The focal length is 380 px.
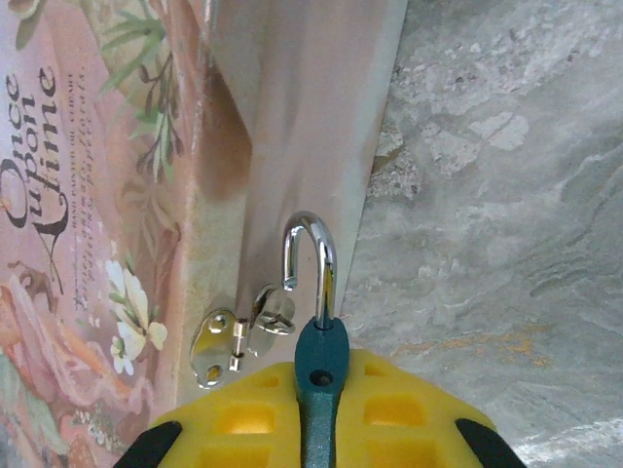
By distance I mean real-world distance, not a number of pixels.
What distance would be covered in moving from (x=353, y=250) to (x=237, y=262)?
70 millimetres

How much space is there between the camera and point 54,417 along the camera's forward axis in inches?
5.97

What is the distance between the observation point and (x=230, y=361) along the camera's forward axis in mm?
104

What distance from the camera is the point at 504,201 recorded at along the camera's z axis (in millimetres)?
123

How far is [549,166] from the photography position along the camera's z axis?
0.375 ft

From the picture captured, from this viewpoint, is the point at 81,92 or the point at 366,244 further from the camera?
the point at 366,244

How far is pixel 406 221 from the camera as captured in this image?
14.3 cm

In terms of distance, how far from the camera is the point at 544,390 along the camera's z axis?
12.3 cm

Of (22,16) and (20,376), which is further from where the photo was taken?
(20,376)

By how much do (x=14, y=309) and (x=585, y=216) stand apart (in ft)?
0.72

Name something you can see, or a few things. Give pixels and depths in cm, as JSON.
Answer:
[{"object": "padlock", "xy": [320, 360], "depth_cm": 7.6}]

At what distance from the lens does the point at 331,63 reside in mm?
110

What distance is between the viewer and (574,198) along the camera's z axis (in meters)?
0.11

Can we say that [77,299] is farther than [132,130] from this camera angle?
Yes

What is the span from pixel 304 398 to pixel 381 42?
0.369ft

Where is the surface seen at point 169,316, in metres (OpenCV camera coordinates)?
(-0.035, 0.020, 0.093)

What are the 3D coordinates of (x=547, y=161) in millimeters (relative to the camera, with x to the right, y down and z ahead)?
(71, -22, 114)

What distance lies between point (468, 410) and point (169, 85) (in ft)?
0.29
